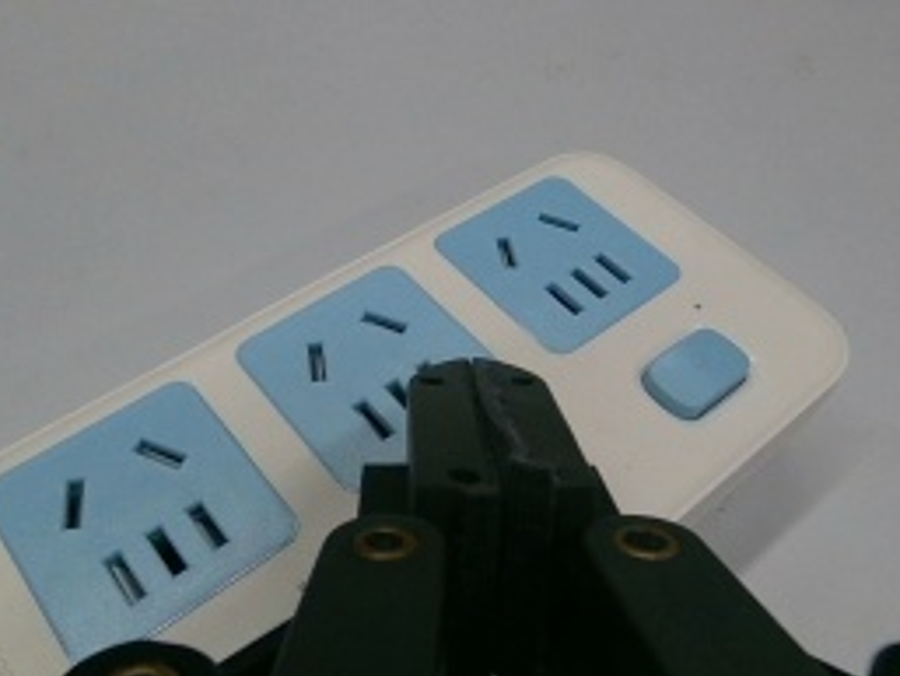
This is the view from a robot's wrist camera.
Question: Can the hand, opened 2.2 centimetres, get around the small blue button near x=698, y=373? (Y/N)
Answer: Y.

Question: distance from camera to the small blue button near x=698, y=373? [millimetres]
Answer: 124 millimetres.

